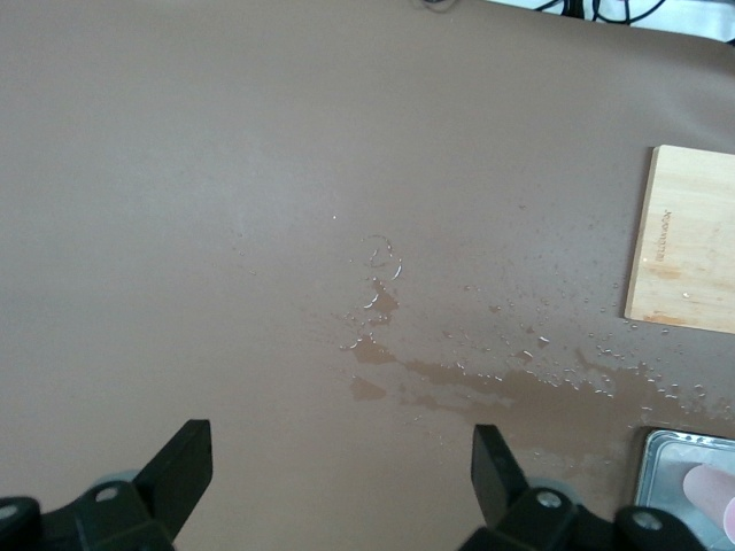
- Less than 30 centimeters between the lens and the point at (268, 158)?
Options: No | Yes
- No
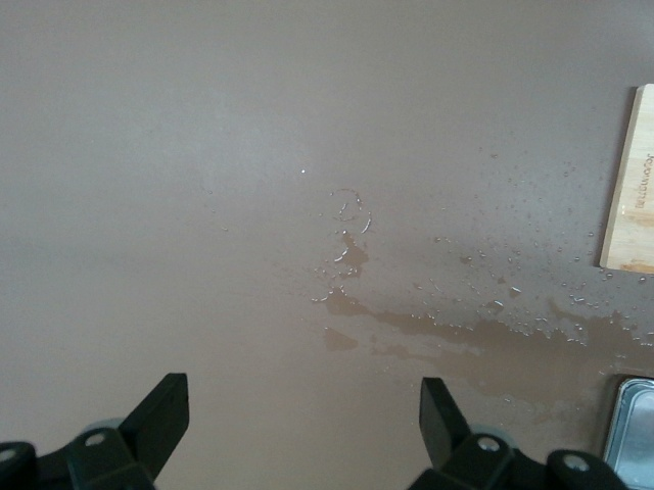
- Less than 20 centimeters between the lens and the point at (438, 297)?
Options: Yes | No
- No
